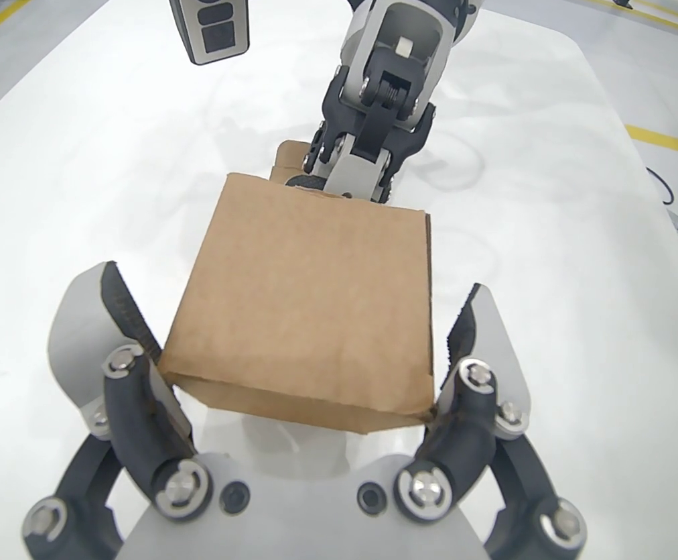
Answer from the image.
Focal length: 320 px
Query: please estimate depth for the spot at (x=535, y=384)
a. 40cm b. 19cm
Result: b
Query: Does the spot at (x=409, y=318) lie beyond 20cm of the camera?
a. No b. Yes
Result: a
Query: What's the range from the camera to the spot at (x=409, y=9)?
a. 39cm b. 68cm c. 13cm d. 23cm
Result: c
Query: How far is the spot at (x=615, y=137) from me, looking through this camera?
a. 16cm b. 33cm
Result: b
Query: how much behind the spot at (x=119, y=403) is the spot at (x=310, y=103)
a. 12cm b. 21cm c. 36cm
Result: b
